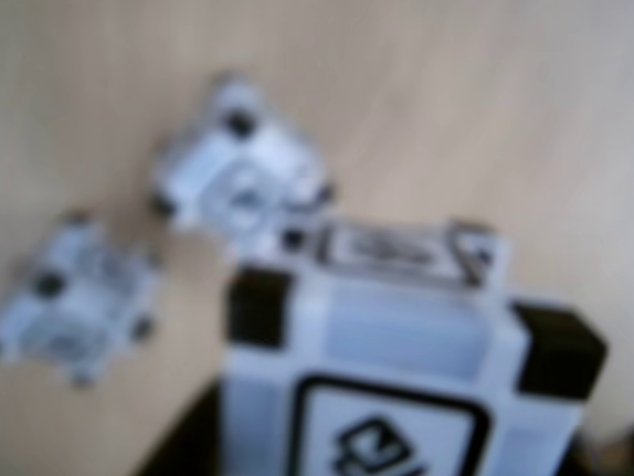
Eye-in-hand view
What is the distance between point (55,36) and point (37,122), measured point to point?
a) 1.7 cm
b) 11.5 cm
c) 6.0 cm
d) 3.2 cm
c
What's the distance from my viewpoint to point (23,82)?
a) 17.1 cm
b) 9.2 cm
a
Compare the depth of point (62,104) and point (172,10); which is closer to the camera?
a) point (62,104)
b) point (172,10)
b
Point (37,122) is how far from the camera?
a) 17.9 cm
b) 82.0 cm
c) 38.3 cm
a
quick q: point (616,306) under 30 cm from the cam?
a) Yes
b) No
a
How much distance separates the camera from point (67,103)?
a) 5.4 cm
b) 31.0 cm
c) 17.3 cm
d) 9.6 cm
c
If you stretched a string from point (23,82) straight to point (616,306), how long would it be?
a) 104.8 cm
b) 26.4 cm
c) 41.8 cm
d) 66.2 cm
c
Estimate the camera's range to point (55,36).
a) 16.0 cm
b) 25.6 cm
a
